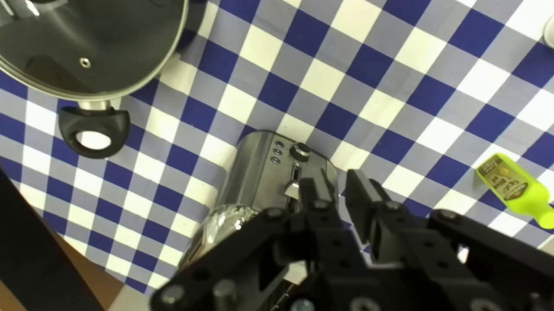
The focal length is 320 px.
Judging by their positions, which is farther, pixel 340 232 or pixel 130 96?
pixel 130 96

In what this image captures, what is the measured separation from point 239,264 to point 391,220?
0.197 ft

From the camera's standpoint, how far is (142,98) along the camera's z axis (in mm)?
440

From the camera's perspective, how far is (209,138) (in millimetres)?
455

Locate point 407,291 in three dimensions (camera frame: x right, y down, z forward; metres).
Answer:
(0.036, 0.037, 0.087)

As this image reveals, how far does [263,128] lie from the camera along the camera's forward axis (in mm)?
438

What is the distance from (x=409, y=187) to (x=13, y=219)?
778mm

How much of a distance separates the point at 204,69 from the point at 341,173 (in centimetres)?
23.6

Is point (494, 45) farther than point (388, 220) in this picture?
Yes

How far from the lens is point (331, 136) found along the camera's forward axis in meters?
0.43

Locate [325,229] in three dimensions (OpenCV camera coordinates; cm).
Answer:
(1.6, 2.5, 10.7)

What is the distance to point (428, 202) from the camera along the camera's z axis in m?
0.46

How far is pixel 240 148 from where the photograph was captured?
0.40 m

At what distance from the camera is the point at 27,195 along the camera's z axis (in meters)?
0.54

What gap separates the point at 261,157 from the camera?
367 millimetres

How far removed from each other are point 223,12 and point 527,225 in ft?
1.69

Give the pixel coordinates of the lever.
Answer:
[292,189]

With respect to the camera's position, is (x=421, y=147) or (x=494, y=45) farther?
(x=421, y=147)
